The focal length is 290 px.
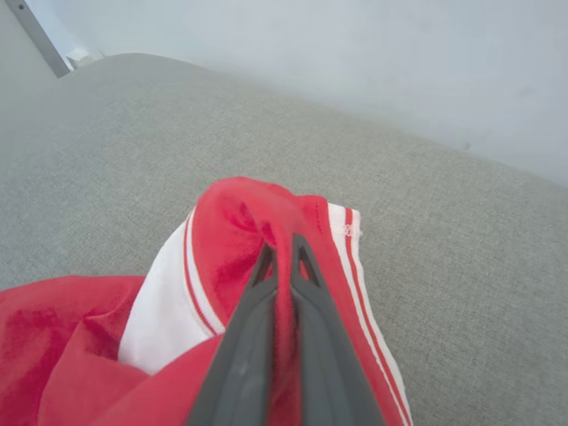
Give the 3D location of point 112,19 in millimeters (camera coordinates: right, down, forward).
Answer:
(-392, -442, 655)

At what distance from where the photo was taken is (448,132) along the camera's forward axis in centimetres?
38.4

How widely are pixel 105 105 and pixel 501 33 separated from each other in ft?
1.430

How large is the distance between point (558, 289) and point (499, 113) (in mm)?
249

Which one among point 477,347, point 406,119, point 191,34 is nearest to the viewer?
point 477,347

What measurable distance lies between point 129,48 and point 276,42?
1.483 ft

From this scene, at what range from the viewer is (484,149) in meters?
0.369

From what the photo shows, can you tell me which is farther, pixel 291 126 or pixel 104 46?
pixel 104 46

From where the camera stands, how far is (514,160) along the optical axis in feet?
1.163

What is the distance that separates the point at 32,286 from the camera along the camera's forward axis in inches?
6.91

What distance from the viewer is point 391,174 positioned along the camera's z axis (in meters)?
0.236

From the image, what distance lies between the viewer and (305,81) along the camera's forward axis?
0.464m

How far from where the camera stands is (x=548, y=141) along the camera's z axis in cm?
31.7

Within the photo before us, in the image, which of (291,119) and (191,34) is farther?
(191,34)

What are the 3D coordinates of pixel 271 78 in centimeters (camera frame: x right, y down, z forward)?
(-2.1, -23.3, 50.3)

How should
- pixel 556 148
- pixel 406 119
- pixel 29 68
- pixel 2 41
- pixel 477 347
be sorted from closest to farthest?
1. pixel 477 347
2. pixel 556 148
3. pixel 406 119
4. pixel 2 41
5. pixel 29 68

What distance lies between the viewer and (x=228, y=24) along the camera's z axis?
0.475 m

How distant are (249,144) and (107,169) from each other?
0.129 meters

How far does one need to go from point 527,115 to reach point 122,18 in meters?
0.773

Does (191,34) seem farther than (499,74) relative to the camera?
Yes

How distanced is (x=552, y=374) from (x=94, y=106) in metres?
0.459

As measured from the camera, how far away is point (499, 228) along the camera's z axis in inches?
7.73

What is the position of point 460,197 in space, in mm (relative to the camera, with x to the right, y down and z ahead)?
(135, -12, 216)
